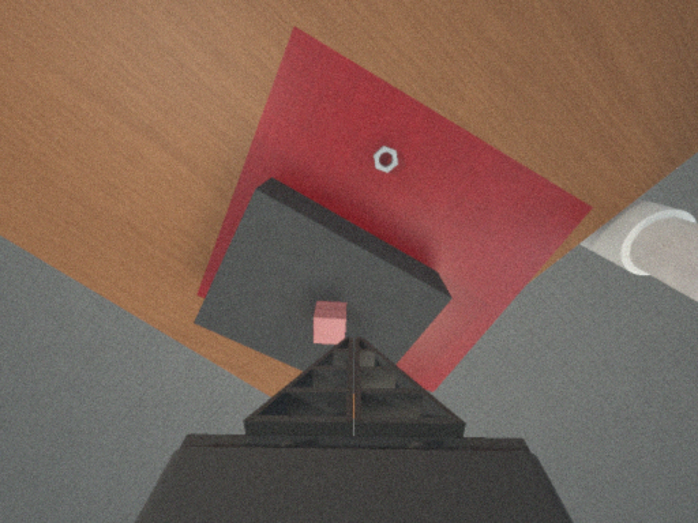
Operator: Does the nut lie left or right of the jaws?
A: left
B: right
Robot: B: right
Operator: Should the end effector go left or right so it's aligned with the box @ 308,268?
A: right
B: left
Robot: B: left
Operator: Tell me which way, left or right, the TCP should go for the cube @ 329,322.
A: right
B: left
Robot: B: left
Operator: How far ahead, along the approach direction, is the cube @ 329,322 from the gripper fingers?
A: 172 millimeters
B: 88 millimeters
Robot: A: 172 millimeters
